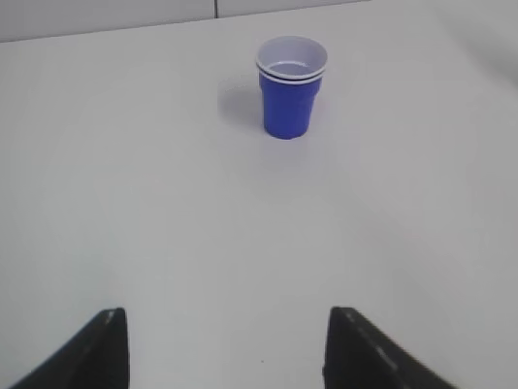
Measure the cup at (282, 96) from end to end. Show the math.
Actual span ~ 10.3 cm
Edge pixels: (272, 135), (298, 37)
Span in the image = sqrt((298 - 272)**2 + (135 - 37)**2) = 101 px
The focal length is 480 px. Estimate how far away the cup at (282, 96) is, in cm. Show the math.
Distance = focal length * actual span / span in the image = 480 * 10.3 / 101 = 49.0 cm
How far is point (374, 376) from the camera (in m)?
0.091
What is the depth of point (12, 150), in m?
0.521
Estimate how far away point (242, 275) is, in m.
0.415
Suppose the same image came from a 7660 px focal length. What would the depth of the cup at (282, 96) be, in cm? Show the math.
Distance = focal length * actual span / span in the image = 7660 * 10.3 / 101 = 781.2 cm
